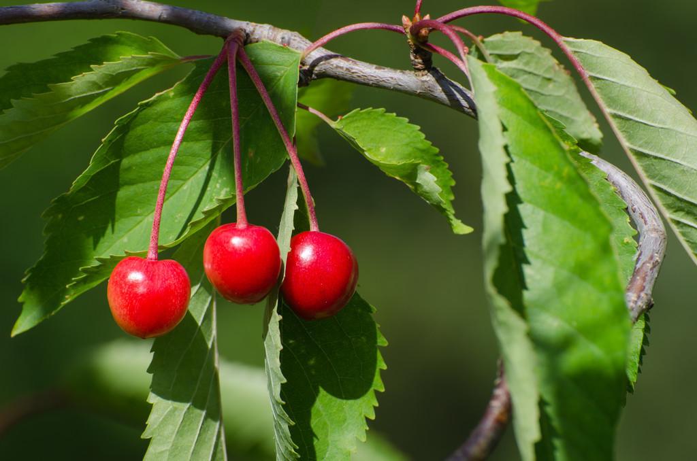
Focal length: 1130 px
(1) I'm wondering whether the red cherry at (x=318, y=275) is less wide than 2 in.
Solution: Yep.
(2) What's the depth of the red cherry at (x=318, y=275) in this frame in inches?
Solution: 8.9 in.
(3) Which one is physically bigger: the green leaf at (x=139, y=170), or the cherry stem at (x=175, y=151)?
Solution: The green leaf.
